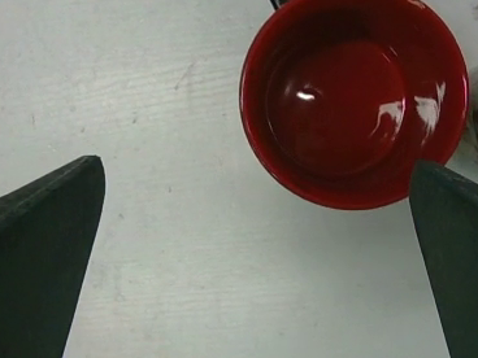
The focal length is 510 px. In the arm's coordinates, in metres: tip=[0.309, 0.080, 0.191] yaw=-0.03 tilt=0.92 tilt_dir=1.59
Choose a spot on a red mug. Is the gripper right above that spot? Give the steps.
Red mug: pixel (353, 81)
Spot straight below the gripper: (269, 155)
Error right in the picture ~ 0.049 m
Error up in the picture ~ 0.043 m
Picture right, in the arm's axes = (cos(yaw), sin(yaw)) = (cos(-0.03), sin(-0.03)) = (1.000, -0.030)
Picture up, in the arm's axes = (-sin(yaw), cos(yaw)) = (0.030, 1.000)
Move = error right * picture right + error up * picture up = 0.049 * (1.000, -0.030) + 0.043 * (0.030, 1.000) = (0.050, 0.042) m
Target = tip + move = (0.309, 0.080) + (0.050, 0.042) = (0.359, 0.122) m
Distance to move = sqrt(0.050**2 + 0.042**2) = 0.065 m
Lined up (within 0.02 m)? 0.065 >= 0.02, so no
